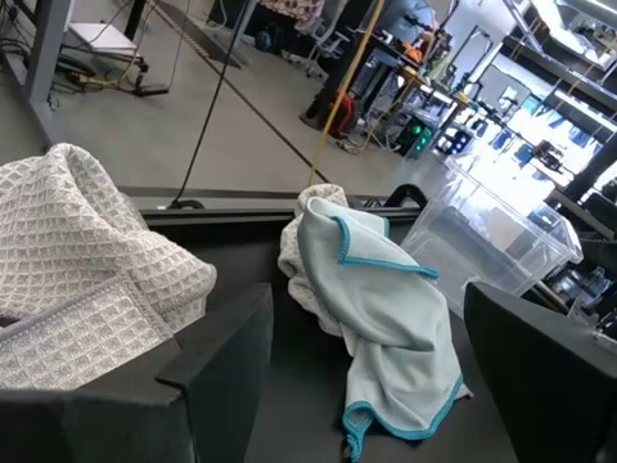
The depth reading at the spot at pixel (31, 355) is 0.2 m.
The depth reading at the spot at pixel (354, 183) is 3.6 m.
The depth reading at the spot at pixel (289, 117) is 4.2 m.
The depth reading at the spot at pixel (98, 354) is 0.2 m.
